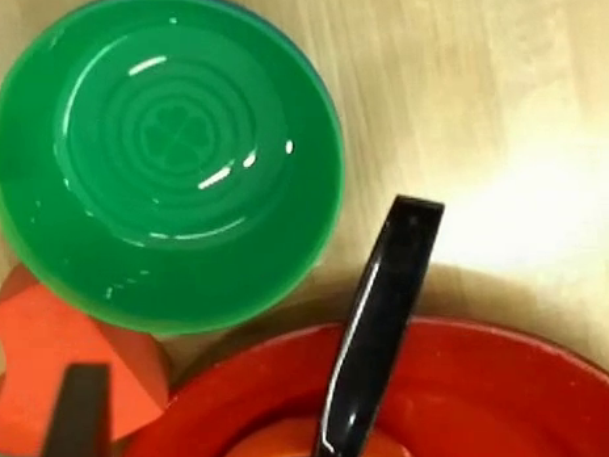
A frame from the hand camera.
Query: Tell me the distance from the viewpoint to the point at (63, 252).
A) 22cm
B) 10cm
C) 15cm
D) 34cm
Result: D
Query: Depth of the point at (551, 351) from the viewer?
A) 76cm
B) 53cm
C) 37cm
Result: C
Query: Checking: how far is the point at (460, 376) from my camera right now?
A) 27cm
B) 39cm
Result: B
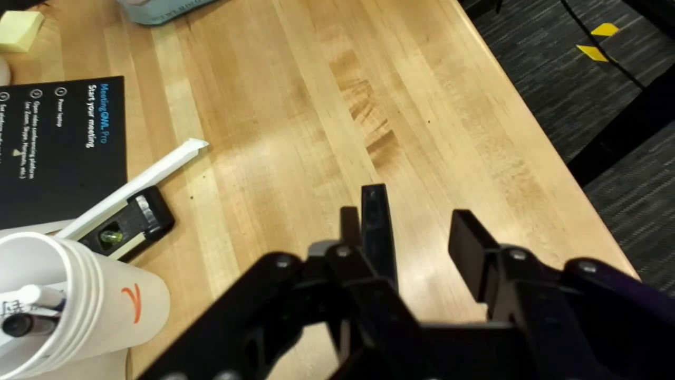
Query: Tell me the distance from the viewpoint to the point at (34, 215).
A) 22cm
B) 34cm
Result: B
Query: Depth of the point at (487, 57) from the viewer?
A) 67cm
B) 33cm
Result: B
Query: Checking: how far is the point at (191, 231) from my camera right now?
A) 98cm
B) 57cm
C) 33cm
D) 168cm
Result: C
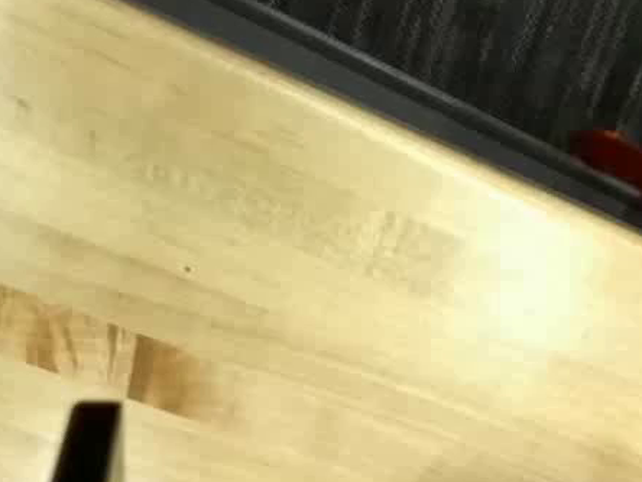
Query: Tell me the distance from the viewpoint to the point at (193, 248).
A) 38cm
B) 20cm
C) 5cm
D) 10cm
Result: A
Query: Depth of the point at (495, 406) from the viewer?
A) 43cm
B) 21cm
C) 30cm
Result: A
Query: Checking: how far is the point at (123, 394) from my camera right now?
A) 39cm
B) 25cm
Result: A
